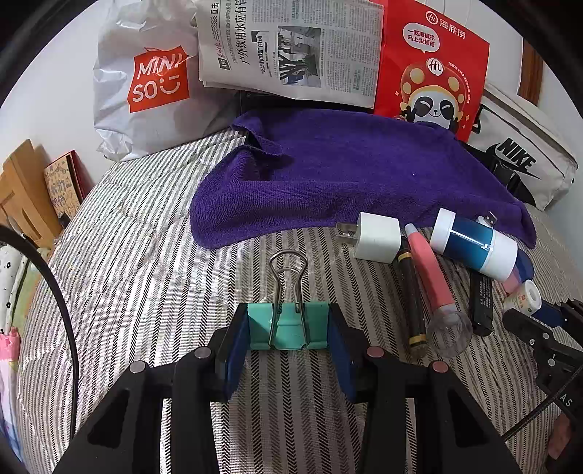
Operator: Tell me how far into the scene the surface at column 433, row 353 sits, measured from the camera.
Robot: 0.106 m from the camera.
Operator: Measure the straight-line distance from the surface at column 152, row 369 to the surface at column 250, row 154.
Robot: Around 0.170 m.
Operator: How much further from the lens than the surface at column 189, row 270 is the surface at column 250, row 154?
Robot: Just about 0.031 m.
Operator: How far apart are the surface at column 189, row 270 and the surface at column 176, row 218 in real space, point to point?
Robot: Just about 0.063 m.
